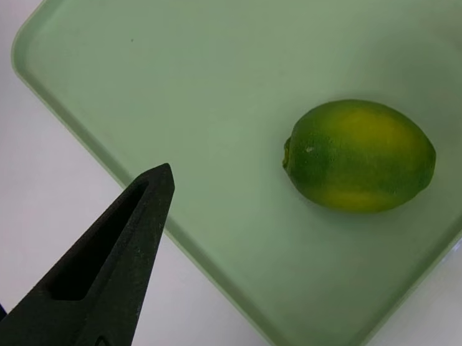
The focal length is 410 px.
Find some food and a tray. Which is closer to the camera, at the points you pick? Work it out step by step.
Food: pixel (359, 153), depth ≈ 21.0 cm
Tray: pixel (179, 60), depth ≈ 31.7 cm
Compare the depths: 21.0 < 31.7
Closer: food
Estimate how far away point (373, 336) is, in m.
0.251
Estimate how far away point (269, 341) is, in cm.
26.2
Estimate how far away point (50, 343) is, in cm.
6.4
